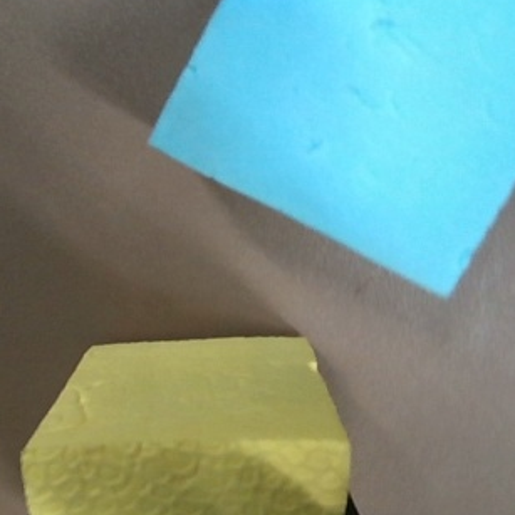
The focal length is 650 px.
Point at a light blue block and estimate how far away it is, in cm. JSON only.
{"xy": [383, 69], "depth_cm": 11.1}
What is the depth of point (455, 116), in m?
0.113
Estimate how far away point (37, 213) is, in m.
0.169
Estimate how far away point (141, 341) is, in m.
0.176
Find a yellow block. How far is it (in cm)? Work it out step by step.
Location: (185, 463)
Edge pixels: (27, 495), (346, 495)
Apparent size = 346 - 27 = 319 px
Real size ≈ 5.7 cm
Distance from the camera = focal length × real size / apparent size = 650 × 5.7 / 319 = 11.6 cm
